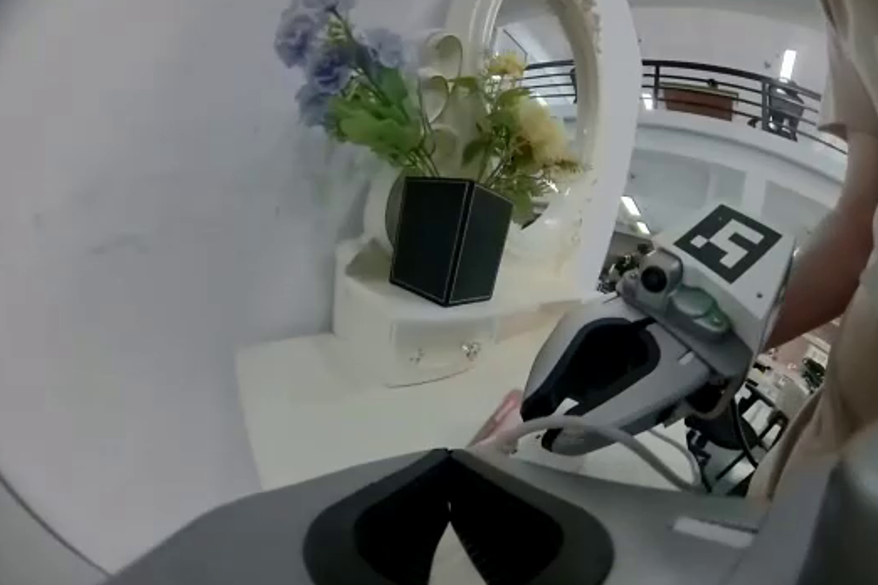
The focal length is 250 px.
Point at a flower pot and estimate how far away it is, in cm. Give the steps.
Location: (451, 222)
Opposite edges: (439, 303), (461, 178)
Size in pixels = sqrt((461 - 439)**2 + (303 - 178)**2) = 127 px
Physical size ~ 11.8 cm
Depth = focal length * physical size / size in pixels = 250 * 11.8 / 127 = 23.2 cm
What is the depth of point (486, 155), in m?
0.27
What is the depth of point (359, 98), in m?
0.16
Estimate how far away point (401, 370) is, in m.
0.26
